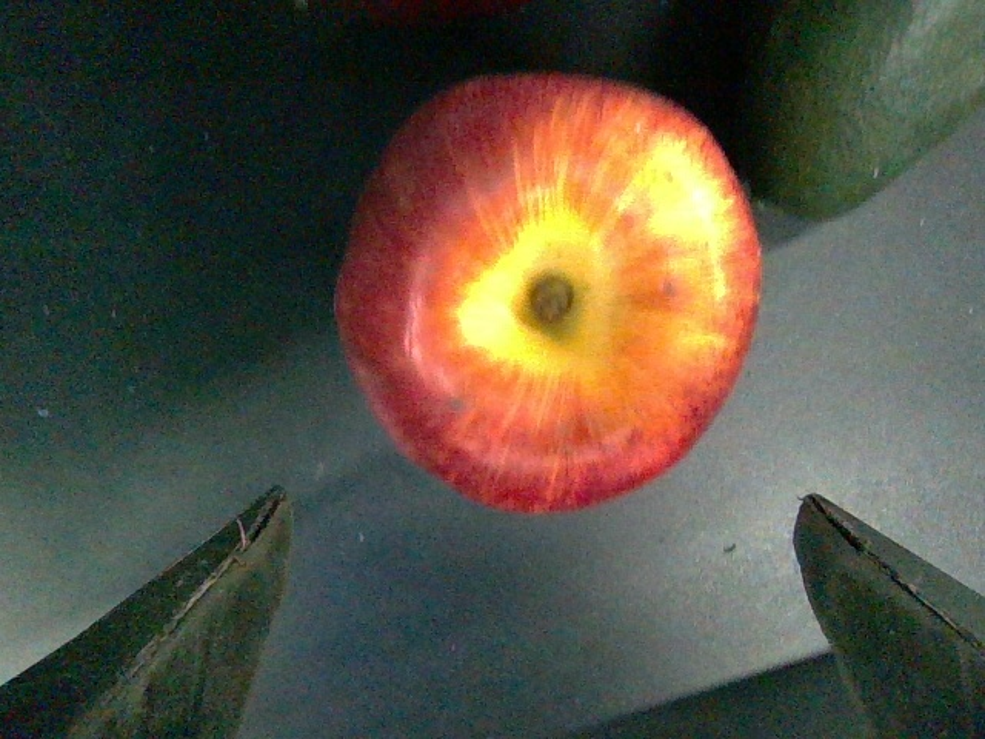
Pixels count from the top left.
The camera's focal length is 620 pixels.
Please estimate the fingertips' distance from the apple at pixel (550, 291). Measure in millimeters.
~36 millimeters
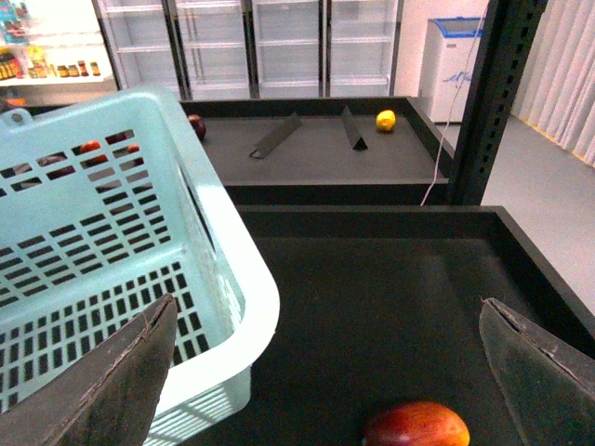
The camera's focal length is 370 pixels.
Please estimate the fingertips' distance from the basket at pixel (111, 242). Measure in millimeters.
~362 millimeters
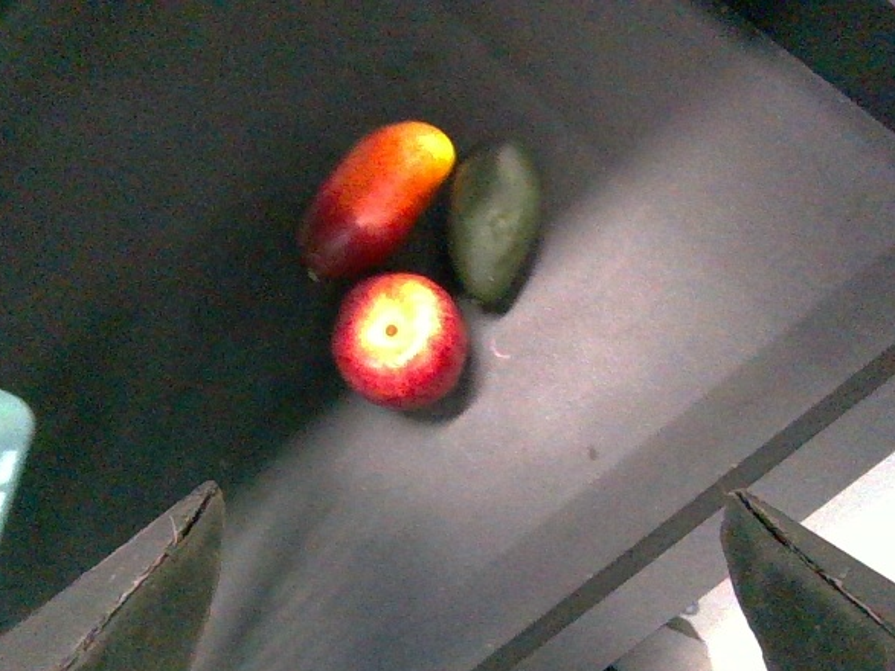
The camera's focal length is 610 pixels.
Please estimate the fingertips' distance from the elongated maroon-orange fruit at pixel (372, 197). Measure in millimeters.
~303 millimeters
